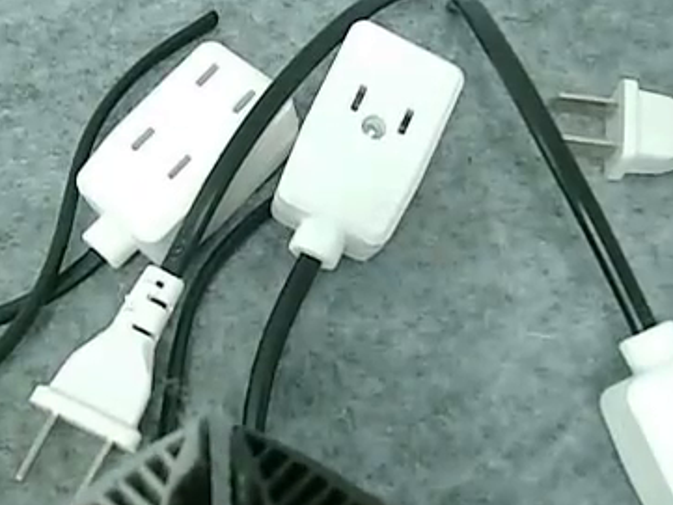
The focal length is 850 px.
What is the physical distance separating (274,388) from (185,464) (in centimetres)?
6.3

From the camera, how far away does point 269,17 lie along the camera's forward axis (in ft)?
0.671

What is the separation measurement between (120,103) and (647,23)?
4.87 inches

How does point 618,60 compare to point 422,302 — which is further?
point 618,60

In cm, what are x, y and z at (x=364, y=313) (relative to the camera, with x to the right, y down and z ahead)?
(0.6, 1.3, 17.4)

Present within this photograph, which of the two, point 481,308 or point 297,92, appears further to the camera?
point 297,92

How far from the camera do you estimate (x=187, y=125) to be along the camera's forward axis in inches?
7.19

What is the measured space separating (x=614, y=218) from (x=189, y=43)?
0.347 ft

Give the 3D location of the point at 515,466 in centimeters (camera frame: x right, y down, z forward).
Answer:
(3.5, 4.2, 16.4)

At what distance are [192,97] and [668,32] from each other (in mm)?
110

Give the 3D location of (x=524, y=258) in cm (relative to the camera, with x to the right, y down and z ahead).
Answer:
(3.9, 0.1, 18.0)

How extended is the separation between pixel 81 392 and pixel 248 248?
1.89 inches

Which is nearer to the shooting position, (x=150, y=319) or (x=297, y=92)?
(x=150, y=319)

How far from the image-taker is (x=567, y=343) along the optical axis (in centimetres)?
17.3

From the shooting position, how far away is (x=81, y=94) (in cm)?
19.4

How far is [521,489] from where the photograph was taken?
0.163 metres

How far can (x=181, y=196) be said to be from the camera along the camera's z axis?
0.177m

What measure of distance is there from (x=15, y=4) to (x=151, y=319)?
90 millimetres

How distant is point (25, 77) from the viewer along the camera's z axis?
0.194m

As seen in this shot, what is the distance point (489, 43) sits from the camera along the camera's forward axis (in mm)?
196

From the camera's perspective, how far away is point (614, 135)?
0.192m
